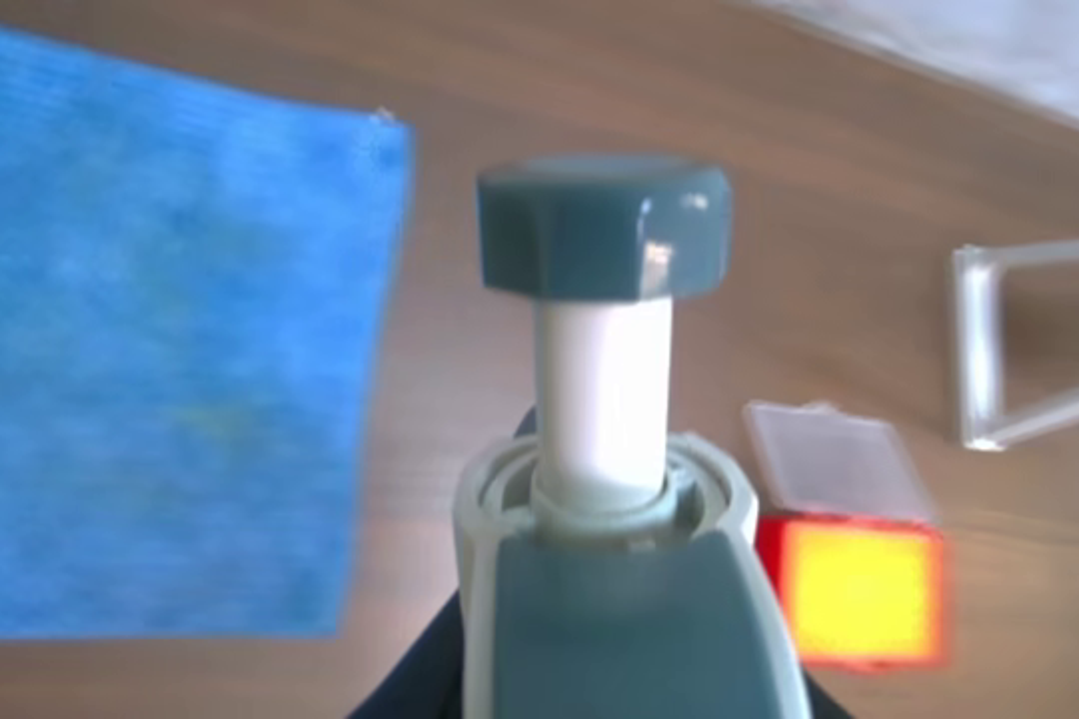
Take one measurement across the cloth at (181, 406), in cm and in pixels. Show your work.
Actual size ≈ 31.3 cm
Edge pixels: (181, 76), (181, 634)
Size in the image = 634 - 76 = 558 px
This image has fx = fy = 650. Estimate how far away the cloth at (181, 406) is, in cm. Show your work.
Depth = focal length · actual size / size in the image = 650 · 31.3 / 558 = 36.5 cm
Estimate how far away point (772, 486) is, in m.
0.466
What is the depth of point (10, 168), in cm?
34.1
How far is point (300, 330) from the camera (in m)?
0.376
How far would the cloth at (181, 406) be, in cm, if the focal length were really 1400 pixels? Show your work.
Depth = focal length · actual size / size in the image = 1400 · 31.3 / 558 = 78.5 cm
